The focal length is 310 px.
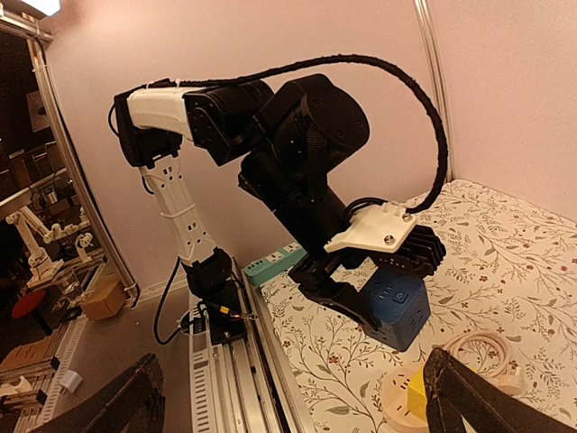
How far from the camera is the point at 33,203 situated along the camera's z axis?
732 millimetres

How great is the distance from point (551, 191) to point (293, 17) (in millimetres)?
766

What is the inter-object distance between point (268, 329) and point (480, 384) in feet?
1.687

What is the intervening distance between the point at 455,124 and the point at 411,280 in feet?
2.455

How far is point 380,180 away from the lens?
2.847ft

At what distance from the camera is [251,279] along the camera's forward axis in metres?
0.675

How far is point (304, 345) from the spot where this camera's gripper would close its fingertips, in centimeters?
42.5

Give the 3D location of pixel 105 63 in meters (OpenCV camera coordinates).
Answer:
(-0.427, -0.349, 0.564)

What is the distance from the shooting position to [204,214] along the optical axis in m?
0.765

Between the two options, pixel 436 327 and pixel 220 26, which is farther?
pixel 220 26

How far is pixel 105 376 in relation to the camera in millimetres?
492

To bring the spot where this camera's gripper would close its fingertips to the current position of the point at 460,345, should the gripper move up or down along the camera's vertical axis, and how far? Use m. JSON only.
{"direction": "down", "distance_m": 0.137}

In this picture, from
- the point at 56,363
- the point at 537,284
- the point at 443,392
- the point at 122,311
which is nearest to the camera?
the point at 443,392

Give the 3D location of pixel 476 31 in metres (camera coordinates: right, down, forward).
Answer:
(0.479, -0.471, 0.592)

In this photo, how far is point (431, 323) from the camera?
0.442 meters

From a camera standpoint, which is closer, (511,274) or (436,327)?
(436,327)

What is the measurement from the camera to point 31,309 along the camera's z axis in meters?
1.522

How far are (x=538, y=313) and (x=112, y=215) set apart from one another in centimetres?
92.0

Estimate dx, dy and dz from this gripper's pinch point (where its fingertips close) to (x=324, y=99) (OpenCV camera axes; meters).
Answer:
(0.023, -0.134, 0.114)

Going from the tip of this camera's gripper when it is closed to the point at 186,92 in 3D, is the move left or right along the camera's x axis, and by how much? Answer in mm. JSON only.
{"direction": "left", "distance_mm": 103}

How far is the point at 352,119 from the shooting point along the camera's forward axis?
0.702 feet

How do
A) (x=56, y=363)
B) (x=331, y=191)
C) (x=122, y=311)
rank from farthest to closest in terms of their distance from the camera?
(x=122, y=311)
(x=56, y=363)
(x=331, y=191)

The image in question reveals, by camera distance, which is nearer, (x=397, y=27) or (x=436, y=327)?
(x=436, y=327)

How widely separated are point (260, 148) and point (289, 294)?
16.70 inches

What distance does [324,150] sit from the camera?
205 mm

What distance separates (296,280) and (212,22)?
0.628 metres

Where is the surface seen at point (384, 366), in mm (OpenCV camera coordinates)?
(139, 222, 399)
